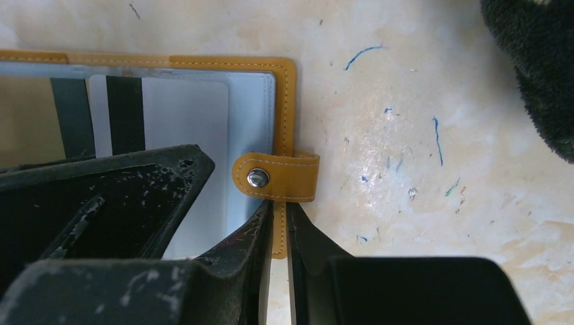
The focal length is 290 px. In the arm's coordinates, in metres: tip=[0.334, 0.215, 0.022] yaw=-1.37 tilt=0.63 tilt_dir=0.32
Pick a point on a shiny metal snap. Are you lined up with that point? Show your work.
Shiny metal snap: pixel (258, 177)
Spot straight below the gripper: (280, 201)
Error right in the picture ≈ -0.008 m
Error up in the picture ≈ 0.020 m
Picture right, in the arm's axes = (cos(yaw), sin(yaw)) = (cos(-1.37), sin(-1.37)) = (0.199, -0.980)
Picture up, in the arm's axes = (-sin(yaw), cos(yaw)) = (0.980, 0.199)
Move = error right × picture right + error up × picture up = -0.008 × (0.199, -0.980) + 0.020 × (0.980, 0.199) = (0.018, 0.012) m
New position = tip + move = (0.334, 0.215) + (0.018, 0.012) = (0.352, 0.227) m
Distance to move = √(0.018² + 0.012²) = 0.022 m
Lined up (within 0.02 m)? 0.022 ≥ 0.02, so no
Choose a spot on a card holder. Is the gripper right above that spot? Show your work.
Card holder: pixel (223, 63)
Spot straight below the gripper: (280, 201)
Error right in the picture ≈ -0.026 m
Error up in the picture ≈ 0.069 m
Picture right, in the arm's axes = (cos(yaw), sin(yaw)) = (cos(-1.37), sin(-1.37)) = (0.199, -0.980)
Picture up, in the arm's axes = (-sin(yaw), cos(yaw)) = (0.980, 0.199)
Move = error right × picture right + error up × picture up = -0.026 × (0.199, -0.980) + 0.069 × (0.980, 0.199) = (0.062, 0.039) m
New position = tip + move = (0.334, 0.215) + (0.062, 0.039) = (0.396, 0.254) m
Distance to move = √(0.062² + 0.039²) = 0.073 m
Lined up (within 0.02 m)? 0.073 ≥ 0.02, so no
